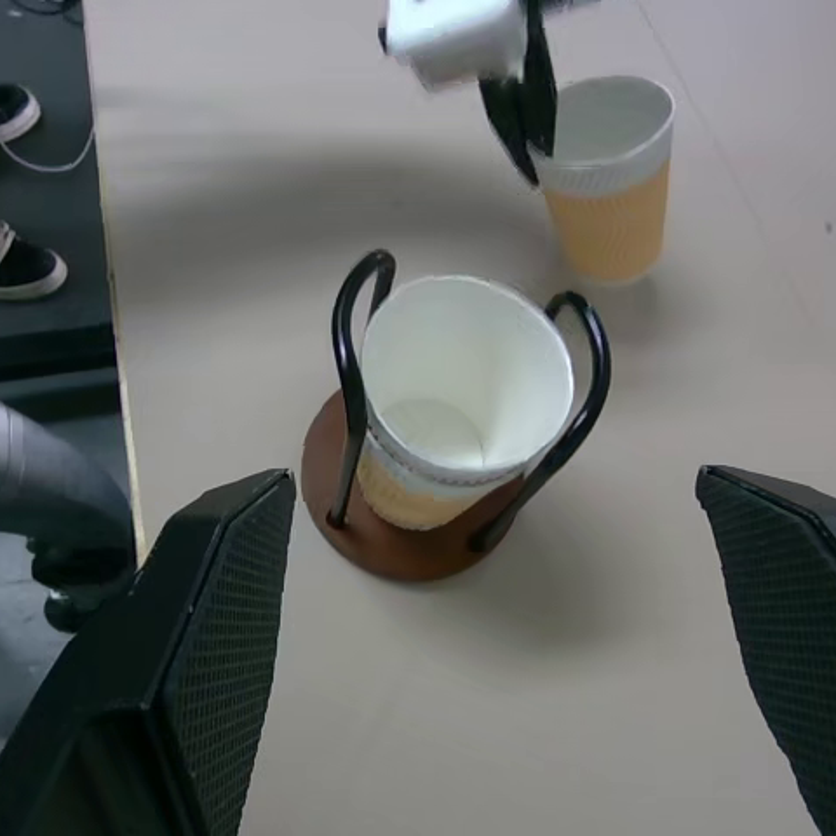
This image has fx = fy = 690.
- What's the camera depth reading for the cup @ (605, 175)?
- I'd estimate 31.9 cm.
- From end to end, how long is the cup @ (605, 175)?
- I'd say 9.9 cm.
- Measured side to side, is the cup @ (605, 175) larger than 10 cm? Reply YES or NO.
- NO
